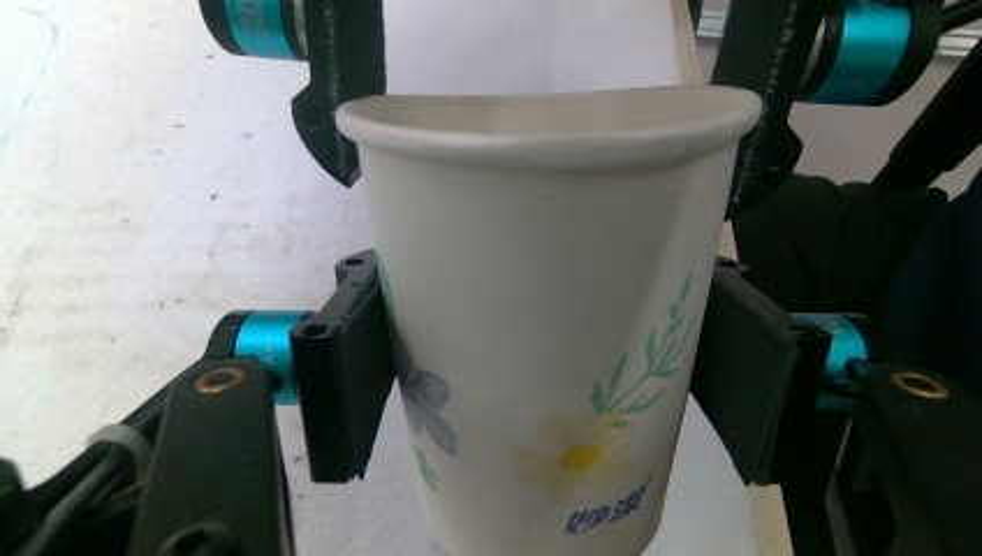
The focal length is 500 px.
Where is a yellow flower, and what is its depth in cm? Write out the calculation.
Pixel: (582, 459)
Endpoints: (513, 458), (621, 458)
Span in pixels = 621 − 513 = 108 px
Actual span ≈ 1.7 cm
Depth = focal length × actual span / span in pixels = 500 × 1.7 / 108 = 7.9 cm
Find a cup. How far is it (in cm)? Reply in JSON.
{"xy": [547, 195], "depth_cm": 5.4}
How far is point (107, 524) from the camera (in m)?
0.054
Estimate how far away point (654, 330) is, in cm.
6.6
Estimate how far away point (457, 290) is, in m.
0.063
